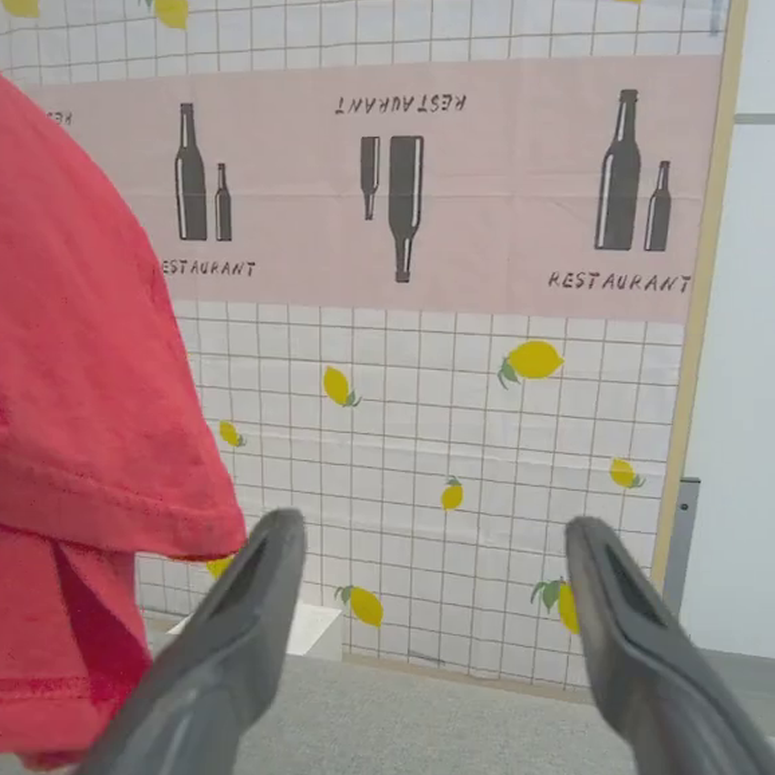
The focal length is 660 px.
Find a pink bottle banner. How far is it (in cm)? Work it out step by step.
Position in the image: (479, 187)
Edge pixels: (375, 67), (381, 307)
Span in the image = sqrt((381 - 375)^2 + (307 - 67)^2) = 240 px
Real span ≈ 30.2 cm
Distance from the camera = focal length * real span / span in the image = 660 * 30.2 / 240 = 83.0 cm
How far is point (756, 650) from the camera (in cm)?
103.0
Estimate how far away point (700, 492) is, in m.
0.995
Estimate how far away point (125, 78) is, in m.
0.923
